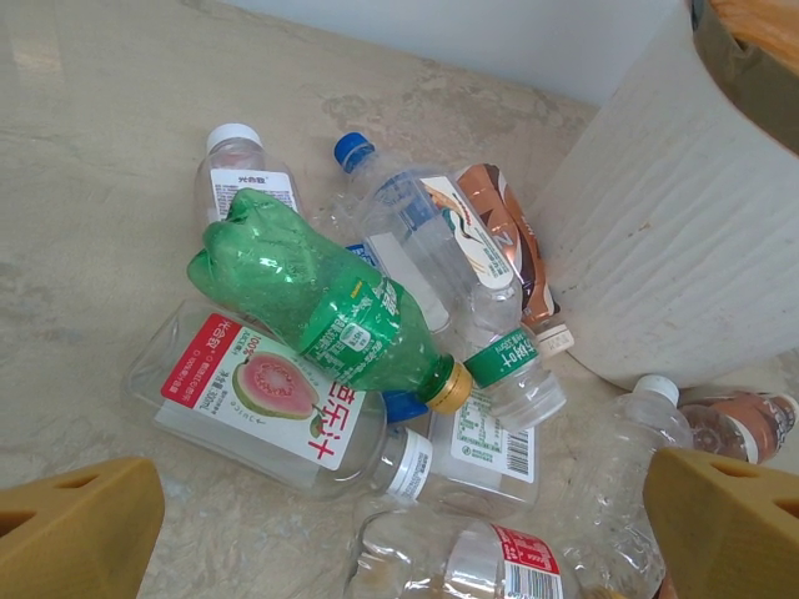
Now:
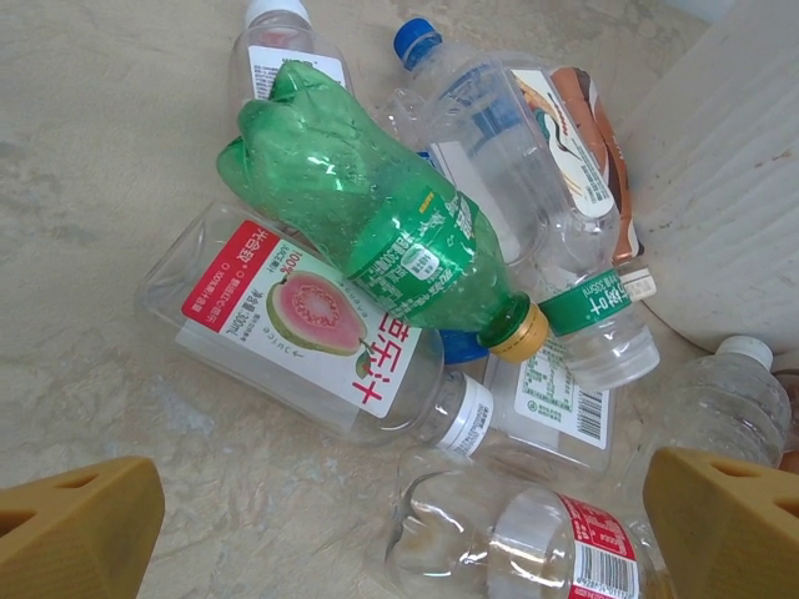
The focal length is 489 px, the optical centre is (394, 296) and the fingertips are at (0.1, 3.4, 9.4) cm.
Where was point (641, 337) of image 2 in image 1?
[548, 382]
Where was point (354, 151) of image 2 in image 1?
[297, 254]
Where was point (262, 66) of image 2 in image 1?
[222, 185]
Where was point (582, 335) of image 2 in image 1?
[501, 385]
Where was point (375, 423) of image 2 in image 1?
[330, 476]
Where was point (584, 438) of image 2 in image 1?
[514, 475]
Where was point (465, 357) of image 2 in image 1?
[408, 414]
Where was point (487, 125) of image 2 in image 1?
[408, 220]
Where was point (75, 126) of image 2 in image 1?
[63, 244]
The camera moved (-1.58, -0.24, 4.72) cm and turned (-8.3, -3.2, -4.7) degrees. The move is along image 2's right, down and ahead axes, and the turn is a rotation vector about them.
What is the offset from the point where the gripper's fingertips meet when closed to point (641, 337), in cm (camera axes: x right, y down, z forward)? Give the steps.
Match in image 1: (548, 382)
Lens distortion: small
Without the rotation = (548, 382) rotated by (8.3, 3.2, 4.7) degrees = (571, 325)
Shift in x = 571 − 641 = -70 px
Pixels from centre = 571 − 394 = 177 px
Depth = (focal length × move right − pixels from centre × move ahead) / shift = (489 × (-1.58) − 177 × 4.72) / (-70) = (-772.62 − 835.44) / (-70) = -1608.06 / (-70) = 23.0 cm
Right of the camera = (x − centre x) × depth / focal length = (641 − 394) × 23.0 / 489 = 11.6 cm
Down from the camera = (y − centre y) × depth / focal length = (337 − 296) × 23.0 / 489 = 1.9 cm
Offset = (right, down, depth) − fingertips = (11.6, 1.9, 23.0) − (0.1, 3.4, 9.4) = (11.5, -1.5, 13.6) cm
Between the fingers? no
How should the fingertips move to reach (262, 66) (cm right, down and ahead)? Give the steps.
Match in image 1: (222, 185)
Lens distortion: small
Without the rotation = (222, 185) rotated by (8.3, 3.2, 4.7) degrees = (258, 97)
Shift in y = 97 − 66 = 31 px
Pixels from centre = 97 − 296 = -199 px
Depth = (focal length × move down − pixels from centre × move ahead) / shift = (489 × (-0.24) − (-199) × 4.72) / 31 = (-117.36 − (-939.28)) / 31 = 821.92 / 31 = 26.5 cm
Right of the camera = (x − centre x) × depth / focal length = (262 − 394) × 26.5 / 489 = -7.2 cm
Down from the camera = (y − centre y) × depth / focal length = (66 − 296) × 26.5 / 489 = -12.5 cm
Offset = (right, down, depth) − fingertips = (-7.2, -12.5, 26.5) − (0.1, 3.4, 9.4) = (-7.3, -15.9, 17.1) cm
Between the fingers? no
